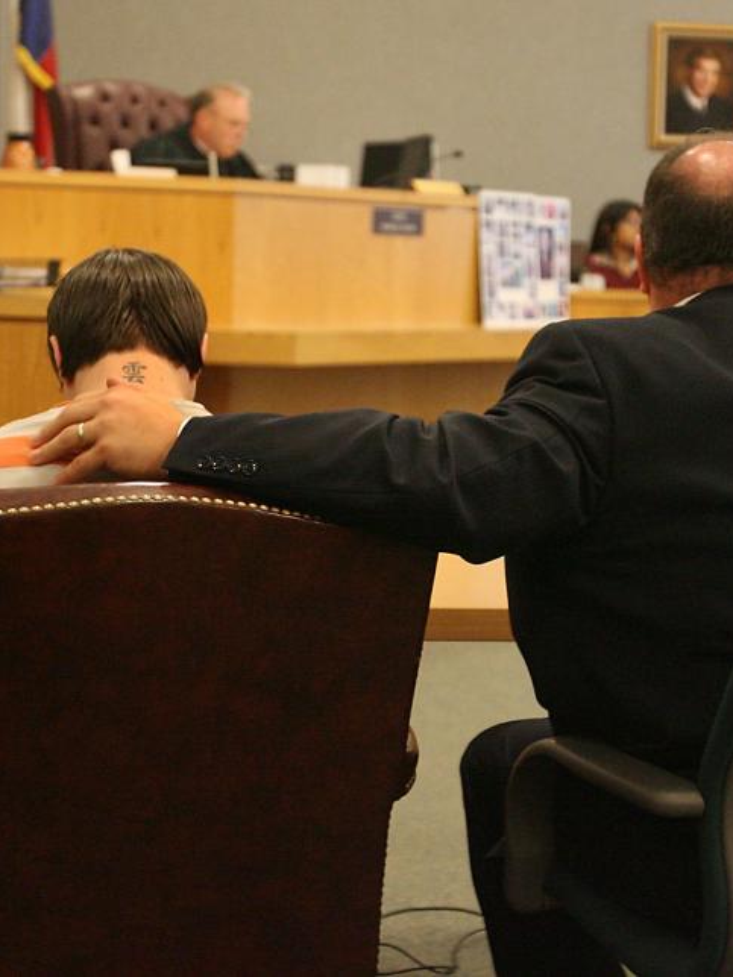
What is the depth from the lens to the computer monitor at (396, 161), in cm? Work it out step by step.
Edge pixels: (360, 163), (433, 162)
True size across the line of sight ≈ 25.8 cm
Size in the image = √((433 - 360)² + (163 - 162)²) = 73 px
Focal length ≈ 1690 px
Distance from the camera = focal length · true size / size in the image = 1690 · 25.8 / 73 = 597.3 cm
